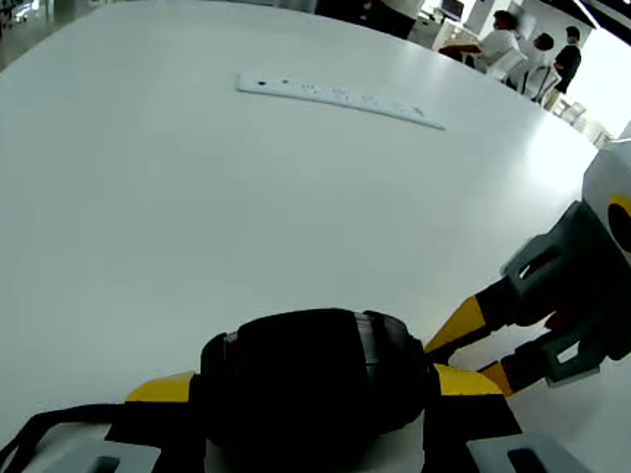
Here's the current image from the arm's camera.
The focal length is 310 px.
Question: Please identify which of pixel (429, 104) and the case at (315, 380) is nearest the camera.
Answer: the case at (315, 380)

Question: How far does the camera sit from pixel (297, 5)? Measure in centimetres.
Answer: roughly 86.0 centimetres

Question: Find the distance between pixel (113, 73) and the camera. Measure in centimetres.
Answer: roughly 27.3 centimetres

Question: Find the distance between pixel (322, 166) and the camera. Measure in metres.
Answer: roughly 0.245 metres

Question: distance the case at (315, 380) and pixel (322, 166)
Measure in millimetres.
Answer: roughly 189 millimetres

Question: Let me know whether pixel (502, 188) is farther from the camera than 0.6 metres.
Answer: no

